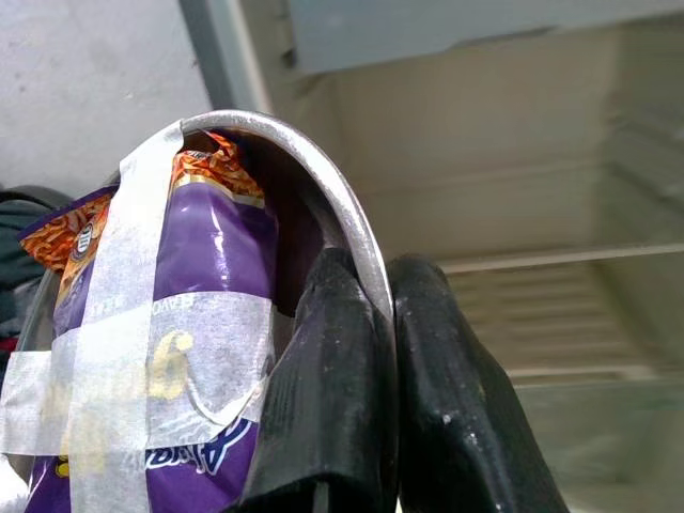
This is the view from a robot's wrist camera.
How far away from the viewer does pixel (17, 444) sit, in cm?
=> around 13.1 centimetres
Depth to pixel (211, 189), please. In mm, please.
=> around 113 millimetres
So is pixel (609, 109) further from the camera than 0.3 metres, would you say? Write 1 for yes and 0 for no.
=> 1
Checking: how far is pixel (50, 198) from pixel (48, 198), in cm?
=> around 0.4 centimetres
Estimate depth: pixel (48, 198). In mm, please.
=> around 843 millimetres
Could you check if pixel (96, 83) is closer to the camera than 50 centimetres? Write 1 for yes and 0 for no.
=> 0
